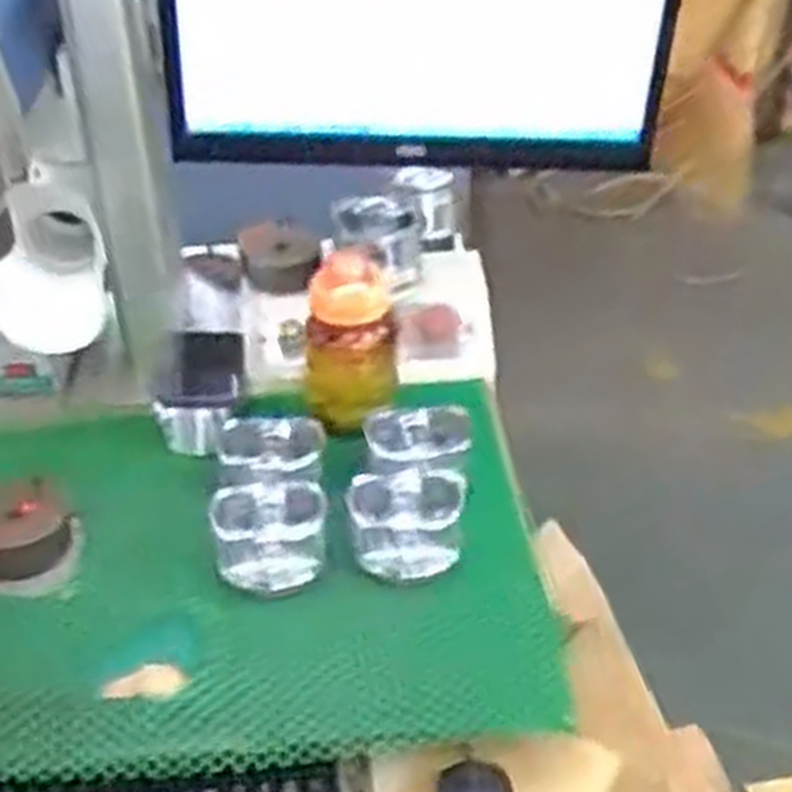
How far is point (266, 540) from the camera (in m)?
0.975
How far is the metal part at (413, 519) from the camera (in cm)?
100.3
